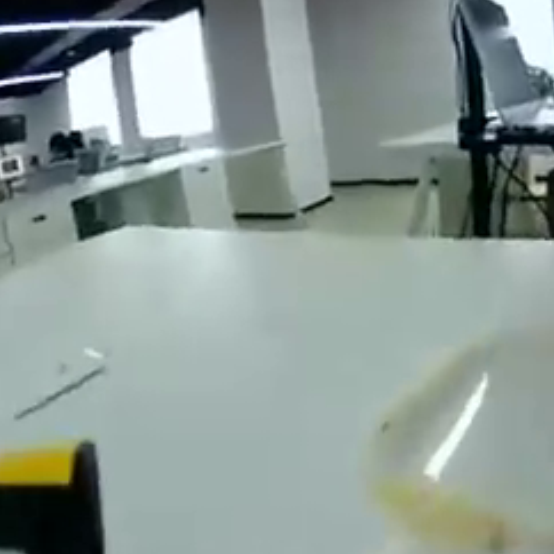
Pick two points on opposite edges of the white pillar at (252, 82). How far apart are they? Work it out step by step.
True size ~ 100.5 cm
Opposite edges: (212, 88), (312, 75)
Apparent size = sqrt((312 - 212)**2 + (88 - 75)**2) = 101 px
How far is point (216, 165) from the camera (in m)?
3.211
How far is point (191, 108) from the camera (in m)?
5.297
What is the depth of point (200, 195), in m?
3.096
